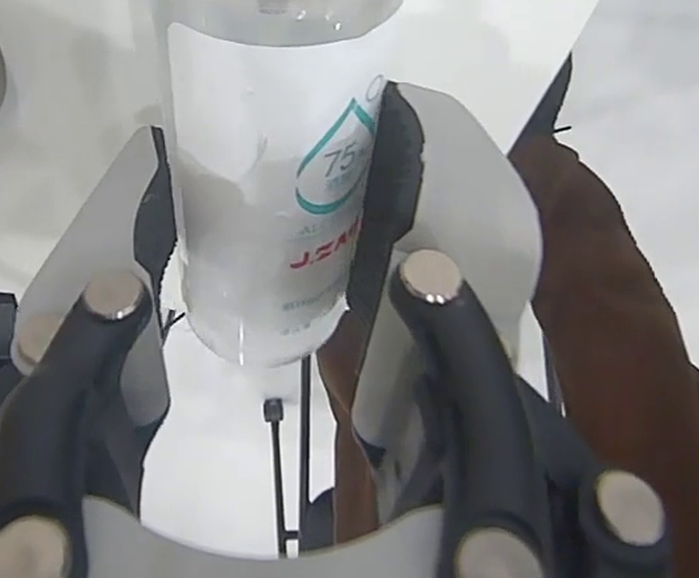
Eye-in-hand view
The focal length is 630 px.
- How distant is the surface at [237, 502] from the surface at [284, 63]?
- Roughly 211.0 centimeters in a straight line.
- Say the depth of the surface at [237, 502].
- The depth is 205.0 centimeters.
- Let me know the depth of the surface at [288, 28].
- I'd say 8.1 centimeters.
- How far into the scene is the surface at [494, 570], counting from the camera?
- Depth: 6.4 centimeters.
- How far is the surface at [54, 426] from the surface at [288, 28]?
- I get 5.7 centimeters.
